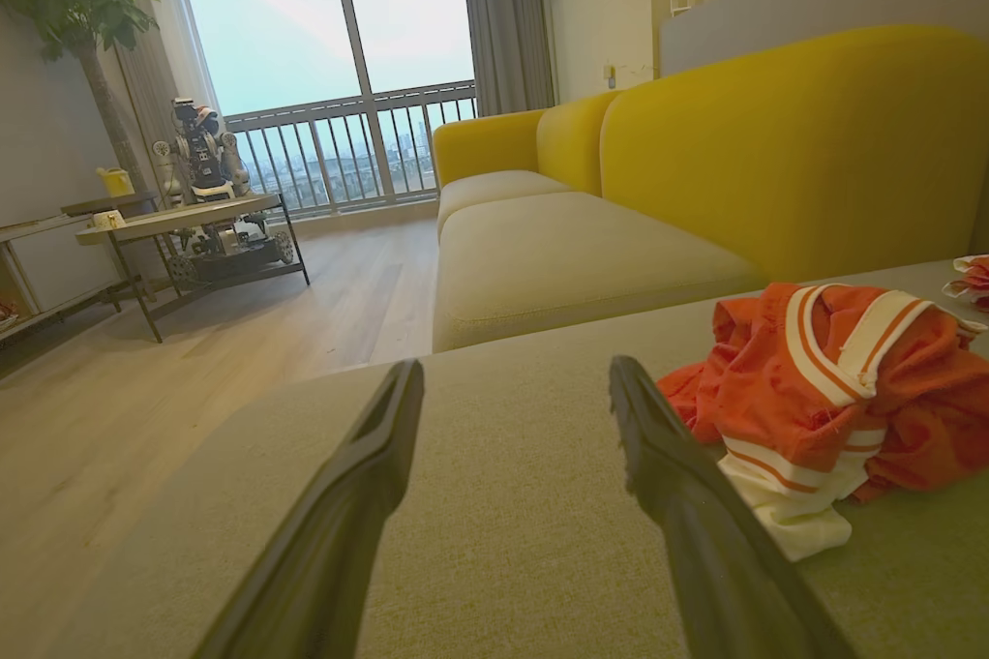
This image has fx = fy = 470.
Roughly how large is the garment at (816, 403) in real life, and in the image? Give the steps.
Actual size ≈ 16.1 cm
Edge pixels: (726, 451), (969, 322)
Size in pixels = √((969 − 726)² + (451 − 322)²) = 275 px
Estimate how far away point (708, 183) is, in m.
0.98
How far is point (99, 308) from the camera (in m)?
2.51
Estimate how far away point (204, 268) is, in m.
2.57
